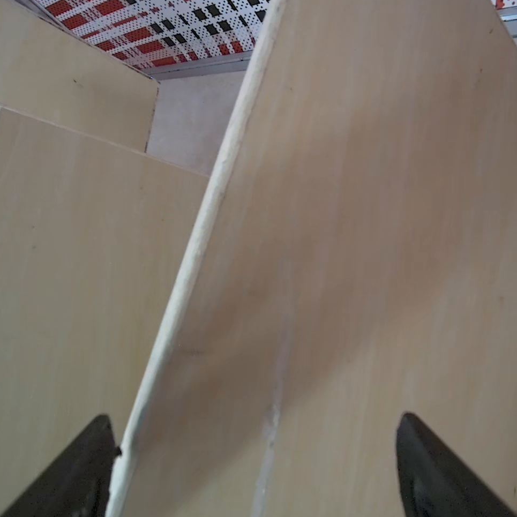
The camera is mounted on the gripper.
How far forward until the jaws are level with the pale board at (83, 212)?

185 mm

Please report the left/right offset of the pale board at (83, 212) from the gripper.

left: 124 mm

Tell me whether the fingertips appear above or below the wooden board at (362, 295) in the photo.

below

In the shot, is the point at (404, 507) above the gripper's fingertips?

no

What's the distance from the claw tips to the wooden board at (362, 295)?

79 mm

